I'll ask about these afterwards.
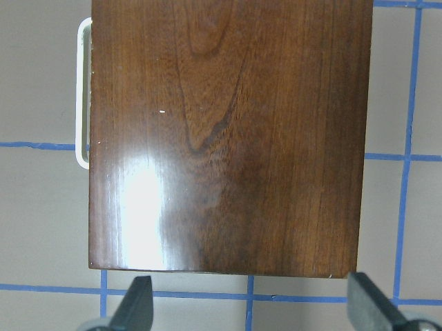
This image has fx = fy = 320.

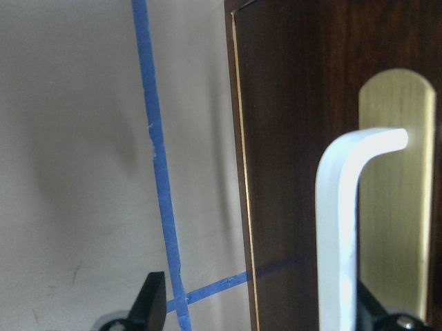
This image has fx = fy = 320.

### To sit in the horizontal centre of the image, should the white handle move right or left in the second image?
left

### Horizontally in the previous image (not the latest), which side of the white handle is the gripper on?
right

